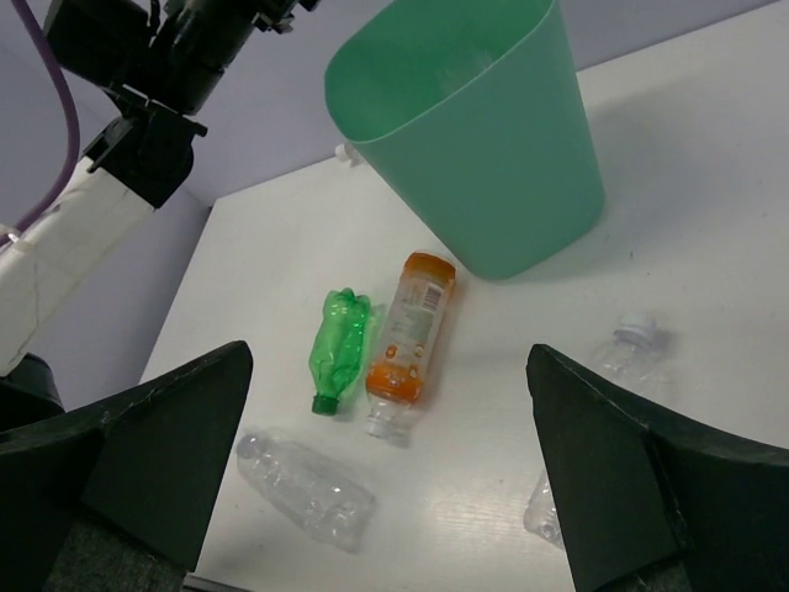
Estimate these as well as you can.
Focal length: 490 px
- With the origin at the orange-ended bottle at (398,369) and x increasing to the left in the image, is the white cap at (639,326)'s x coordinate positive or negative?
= negative
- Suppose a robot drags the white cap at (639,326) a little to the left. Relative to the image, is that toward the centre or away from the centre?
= toward the centre
